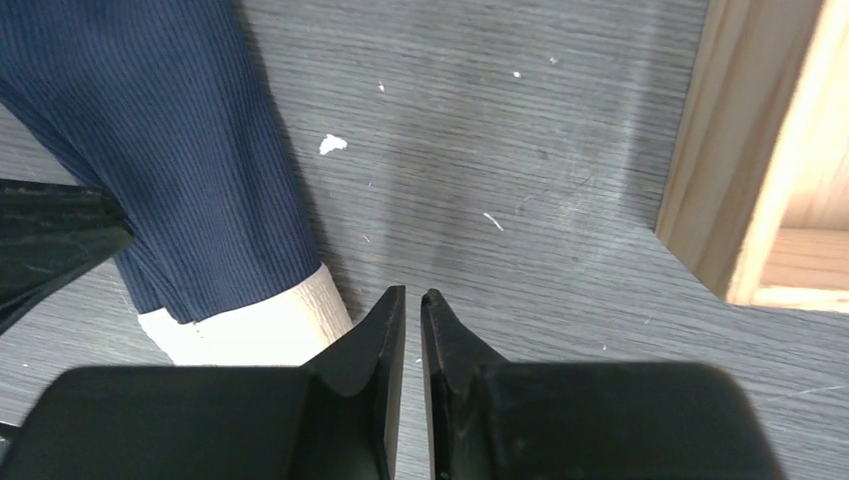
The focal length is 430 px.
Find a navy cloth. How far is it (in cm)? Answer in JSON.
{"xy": [133, 90], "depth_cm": 13.4}
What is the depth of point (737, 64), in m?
0.110
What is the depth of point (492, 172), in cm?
15.3
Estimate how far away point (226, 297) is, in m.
0.156
